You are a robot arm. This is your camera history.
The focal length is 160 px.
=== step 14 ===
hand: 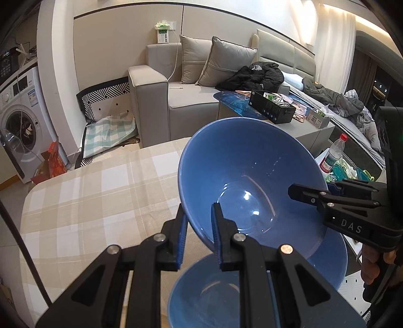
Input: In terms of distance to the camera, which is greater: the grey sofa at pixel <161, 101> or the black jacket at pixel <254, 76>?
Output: The black jacket.
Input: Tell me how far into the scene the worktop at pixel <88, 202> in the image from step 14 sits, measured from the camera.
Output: 11.6 inches.
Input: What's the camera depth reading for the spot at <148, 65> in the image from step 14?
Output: 43.3 inches.
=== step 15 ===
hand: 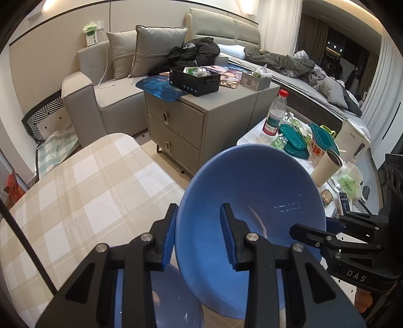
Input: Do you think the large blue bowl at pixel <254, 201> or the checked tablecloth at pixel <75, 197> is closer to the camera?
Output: The large blue bowl.
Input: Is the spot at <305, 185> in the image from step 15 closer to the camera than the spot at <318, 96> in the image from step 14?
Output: Yep.
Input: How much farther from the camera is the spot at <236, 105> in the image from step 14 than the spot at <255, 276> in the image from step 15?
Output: 22.5 inches.
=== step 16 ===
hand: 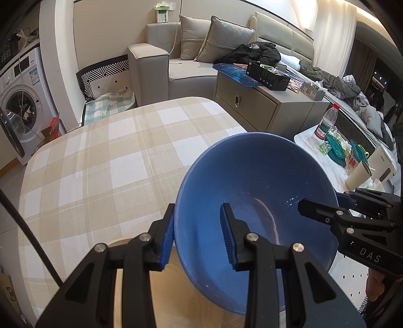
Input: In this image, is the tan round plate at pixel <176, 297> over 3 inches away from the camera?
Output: Yep.
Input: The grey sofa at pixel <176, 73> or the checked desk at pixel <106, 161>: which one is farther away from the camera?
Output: The grey sofa.
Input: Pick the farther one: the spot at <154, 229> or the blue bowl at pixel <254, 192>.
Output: The blue bowl at pixel <254, 192>.
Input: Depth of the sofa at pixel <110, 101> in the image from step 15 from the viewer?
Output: 29.9 inches.
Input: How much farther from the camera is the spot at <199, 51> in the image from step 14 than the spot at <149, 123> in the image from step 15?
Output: 8.7 inches.
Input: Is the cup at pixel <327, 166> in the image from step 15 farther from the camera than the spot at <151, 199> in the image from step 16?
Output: Yep.
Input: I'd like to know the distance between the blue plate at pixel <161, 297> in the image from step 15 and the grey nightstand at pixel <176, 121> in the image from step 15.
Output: 23.1 inches.
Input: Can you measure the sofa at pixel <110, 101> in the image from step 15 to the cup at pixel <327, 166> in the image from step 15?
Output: 43.9 inches.
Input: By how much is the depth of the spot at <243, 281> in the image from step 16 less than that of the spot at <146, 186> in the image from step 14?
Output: 8.9 inches.
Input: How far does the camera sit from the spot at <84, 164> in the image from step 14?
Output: 35.5 inches.
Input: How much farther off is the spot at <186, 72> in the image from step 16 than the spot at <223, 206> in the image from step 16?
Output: 31.1 inches.
